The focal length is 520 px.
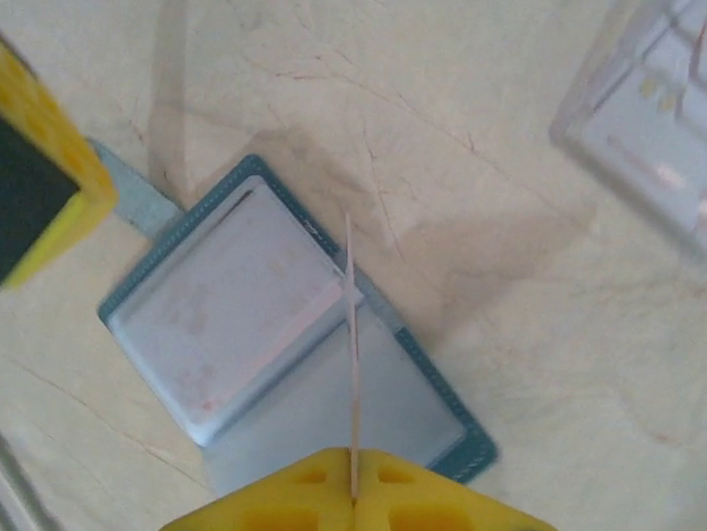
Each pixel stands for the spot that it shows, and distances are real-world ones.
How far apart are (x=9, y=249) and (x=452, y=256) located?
0.478ft

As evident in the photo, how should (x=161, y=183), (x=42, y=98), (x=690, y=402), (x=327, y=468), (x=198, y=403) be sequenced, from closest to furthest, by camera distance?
(x=327, y=468) → (x=42, y=98) → (x=690, y=402) → (x=198, y=403) → (x=161, y=183)

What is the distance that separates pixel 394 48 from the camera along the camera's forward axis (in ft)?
0.699

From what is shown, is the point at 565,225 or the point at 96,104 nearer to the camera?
the point at 565,225

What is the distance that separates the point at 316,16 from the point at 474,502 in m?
0.207

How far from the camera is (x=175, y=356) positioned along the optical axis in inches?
8.45

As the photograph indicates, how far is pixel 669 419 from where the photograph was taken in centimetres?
18.3

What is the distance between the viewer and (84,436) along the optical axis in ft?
0.769

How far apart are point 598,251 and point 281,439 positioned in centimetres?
13.9

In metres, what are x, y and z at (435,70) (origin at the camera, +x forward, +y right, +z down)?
(0.209, 0.032, -0.077)

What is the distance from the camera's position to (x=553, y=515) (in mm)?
189

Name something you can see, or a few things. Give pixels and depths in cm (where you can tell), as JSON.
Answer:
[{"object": "table", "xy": [523, 374], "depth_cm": 19.5}, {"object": "card holder", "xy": [246, 322], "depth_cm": 20.8}, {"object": "pale credit card", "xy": [352, 316]}]

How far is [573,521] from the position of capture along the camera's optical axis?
18.8cm

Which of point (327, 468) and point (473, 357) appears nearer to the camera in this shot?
point (327, 468)

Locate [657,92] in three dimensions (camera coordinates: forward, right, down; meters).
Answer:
(0.186, 0.108, -0.061)

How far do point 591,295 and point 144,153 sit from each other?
0.199m

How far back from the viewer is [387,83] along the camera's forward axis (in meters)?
0.213

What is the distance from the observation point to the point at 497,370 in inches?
7.75
